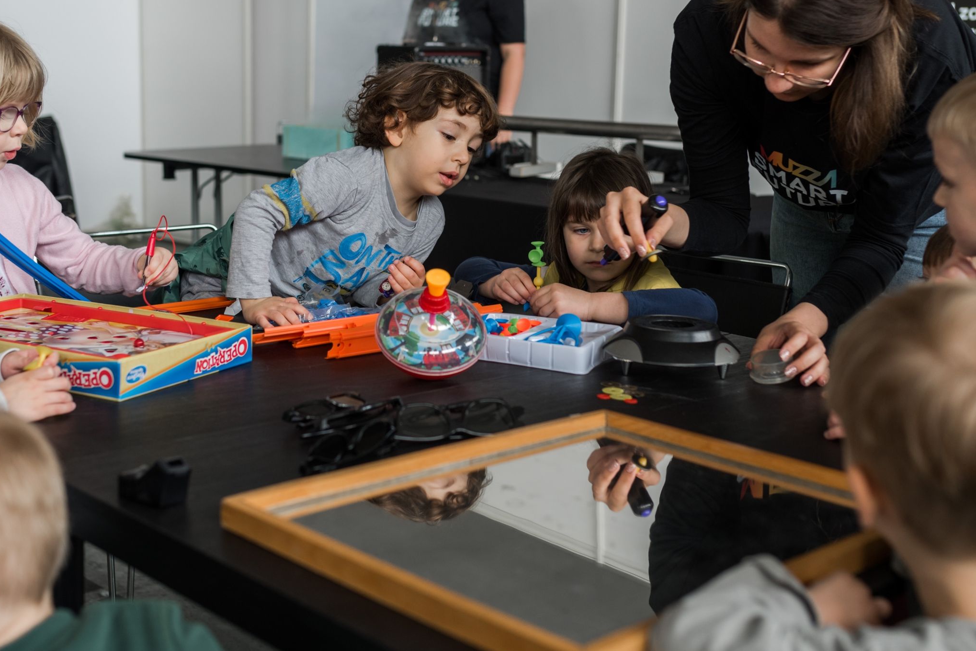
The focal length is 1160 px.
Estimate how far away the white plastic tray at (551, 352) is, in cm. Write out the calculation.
Edges: (486, 336), (603, 351)
Actual size across the view ≈ 16.3 cm
Size in the image = √((603 − 486)² + (351 − 336)²) = 118 px
Distance = focal length × actual size / size in the image = 1160 × 16.3 / 118 = 160.2 cm
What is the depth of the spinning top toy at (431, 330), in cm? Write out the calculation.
Edges: (399, 293), (463, 370)
Actual size across the view ≈ 13.2 cm
Size in the image = √((463 − 399)² + (370 − 293)²) = 100 px
Distance = focal length × actual size / size in the image = 1160 × 13.2 / 100 = 153.1 cm
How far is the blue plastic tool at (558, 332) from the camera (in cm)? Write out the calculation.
Edges: (526, 339), (579, 344)
Actual size across the view ≈ 7.6 cm
Size in the image = √((579 − 526)² + (344 − 339)²) = 53 px
Distance = focal length × actual size / size in the image = 1160 × 7.6 / 53 = 166.3 cm
